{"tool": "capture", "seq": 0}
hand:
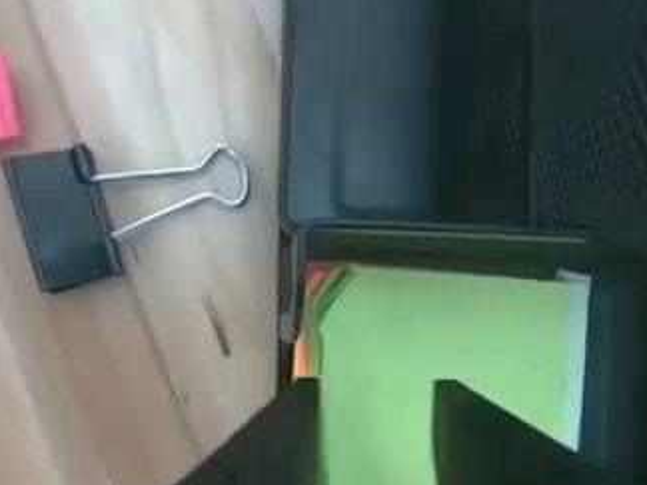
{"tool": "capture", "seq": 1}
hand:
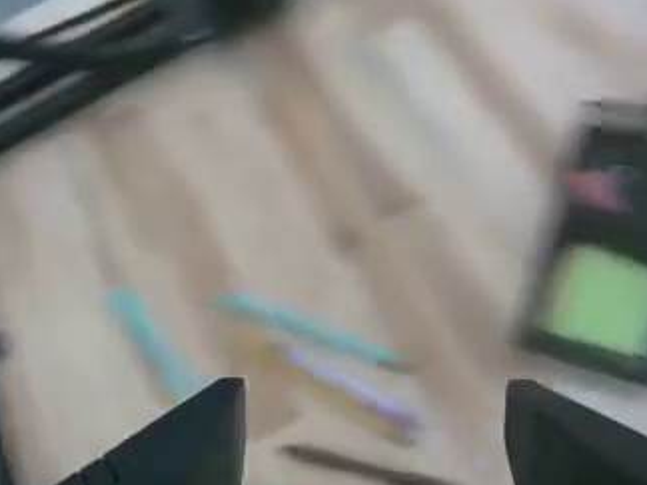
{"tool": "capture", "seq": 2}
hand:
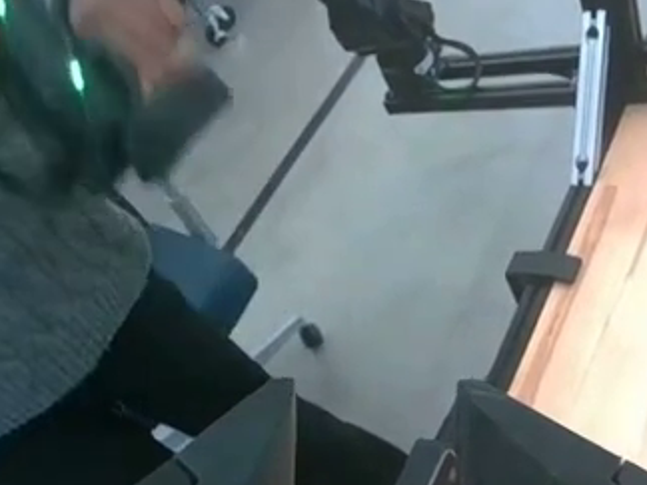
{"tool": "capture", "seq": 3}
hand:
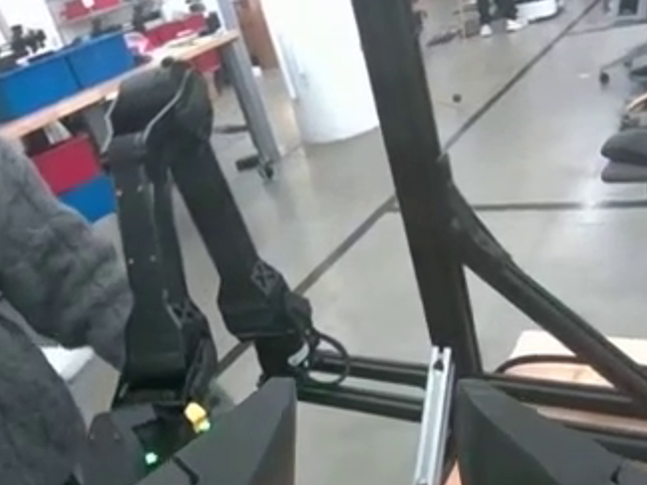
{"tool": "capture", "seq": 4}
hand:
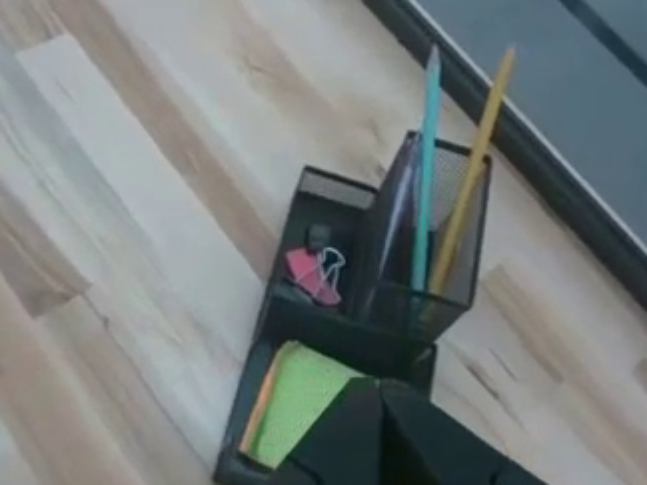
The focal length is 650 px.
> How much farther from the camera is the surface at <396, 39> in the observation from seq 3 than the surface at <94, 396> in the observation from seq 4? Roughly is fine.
5 inches.
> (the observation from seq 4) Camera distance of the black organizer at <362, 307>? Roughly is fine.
15 inches.
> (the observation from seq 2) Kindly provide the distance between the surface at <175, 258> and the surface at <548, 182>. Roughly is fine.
41 inches.
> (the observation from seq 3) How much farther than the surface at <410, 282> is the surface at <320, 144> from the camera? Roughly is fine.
90 inches.
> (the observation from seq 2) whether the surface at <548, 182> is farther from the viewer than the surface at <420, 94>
Yes.
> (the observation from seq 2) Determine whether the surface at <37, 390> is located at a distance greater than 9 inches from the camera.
Yes.
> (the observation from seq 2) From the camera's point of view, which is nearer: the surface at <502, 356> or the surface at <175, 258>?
The surface at <502, 356>.
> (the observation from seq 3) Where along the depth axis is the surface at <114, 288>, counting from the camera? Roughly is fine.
25 inches.
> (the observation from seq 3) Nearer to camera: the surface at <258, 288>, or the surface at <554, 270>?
The surface at <258, 288>.
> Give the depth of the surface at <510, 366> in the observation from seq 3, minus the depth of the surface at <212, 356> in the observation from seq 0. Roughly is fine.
22 inches.
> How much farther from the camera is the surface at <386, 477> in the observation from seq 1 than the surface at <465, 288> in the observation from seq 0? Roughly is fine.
12 inches.
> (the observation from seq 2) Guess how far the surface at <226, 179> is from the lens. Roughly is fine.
103 inches.
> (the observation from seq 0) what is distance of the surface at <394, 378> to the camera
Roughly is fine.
6 inches.
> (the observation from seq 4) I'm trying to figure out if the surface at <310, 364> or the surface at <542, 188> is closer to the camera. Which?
The surface at <310, 364>.
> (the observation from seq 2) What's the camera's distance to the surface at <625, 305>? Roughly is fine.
20 inches.
